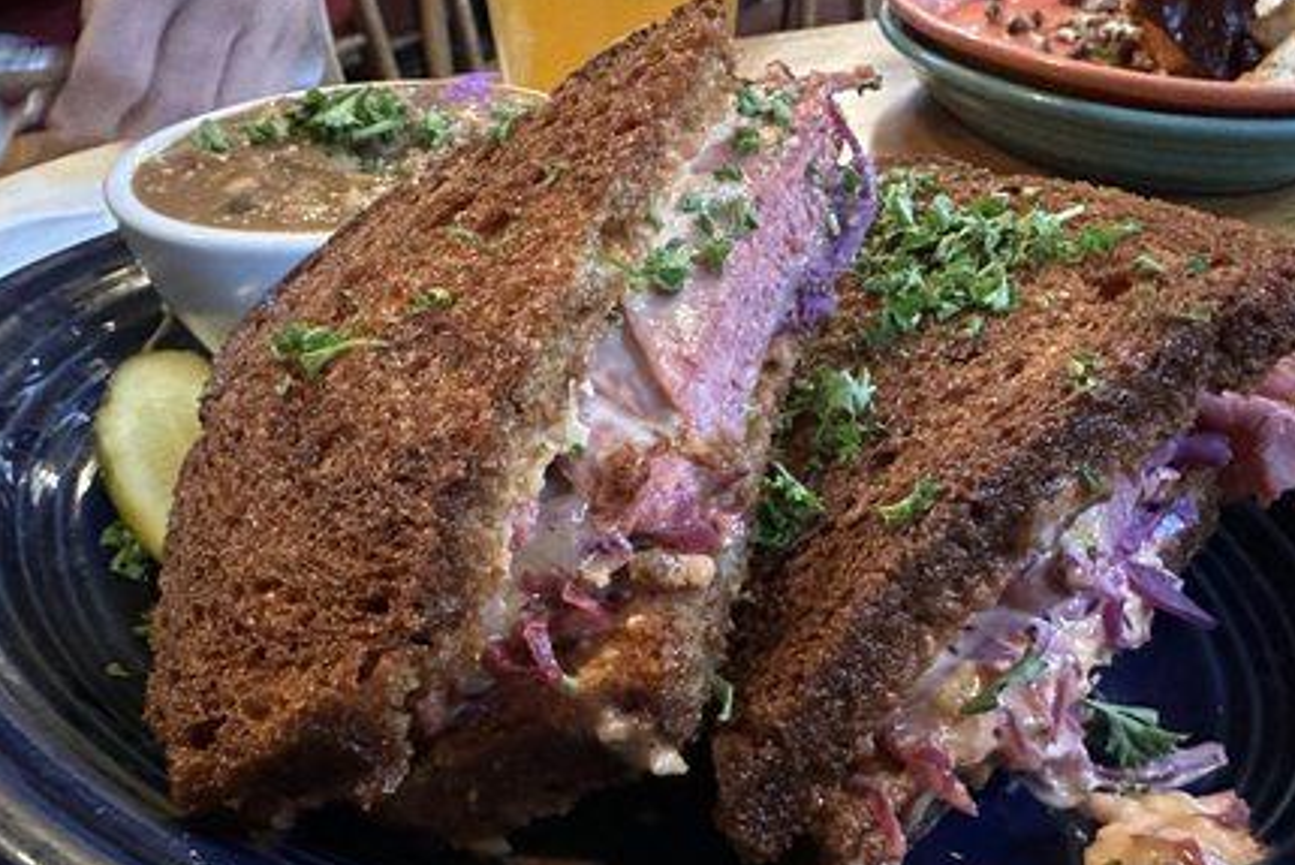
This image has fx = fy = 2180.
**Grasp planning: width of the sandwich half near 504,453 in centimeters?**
About 8.5 cm across.

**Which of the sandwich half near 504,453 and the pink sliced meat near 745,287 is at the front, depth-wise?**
The sandwich half is closer.

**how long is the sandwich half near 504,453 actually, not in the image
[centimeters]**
I'd say 14.2 cm.

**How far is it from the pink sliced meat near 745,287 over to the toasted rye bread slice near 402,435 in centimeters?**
Approximately 7.3 cm.

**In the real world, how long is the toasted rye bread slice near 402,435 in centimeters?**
Around 14.8 cm long.

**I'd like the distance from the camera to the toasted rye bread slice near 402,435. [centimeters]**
The toasted rye bread slice near 402,435 sits about 33.2 cm away.

